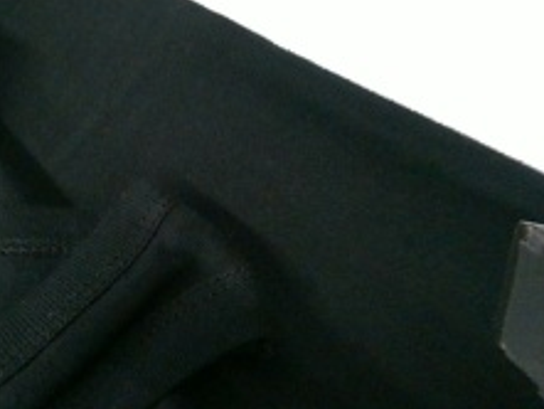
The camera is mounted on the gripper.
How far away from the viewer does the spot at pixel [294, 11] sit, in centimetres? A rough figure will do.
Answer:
The camera is separated from the spot at pixel [294, 11] by 18 cm.
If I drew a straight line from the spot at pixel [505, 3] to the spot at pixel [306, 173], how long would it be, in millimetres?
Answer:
The distance from the spot at pixel [505, 3] to the spot at pixel [306, 173] is 79 mm.
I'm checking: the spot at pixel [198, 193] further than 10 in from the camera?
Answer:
No.
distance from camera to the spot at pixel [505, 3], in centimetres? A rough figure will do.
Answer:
In camera coordinates, the spot at pixel [505, 3] has a depth of 17 cm.
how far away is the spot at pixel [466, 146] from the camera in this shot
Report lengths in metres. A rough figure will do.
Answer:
The distance between the lens and the spot at pixel [466, 146] is 0.14 m.
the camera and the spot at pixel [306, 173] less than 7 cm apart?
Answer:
No.
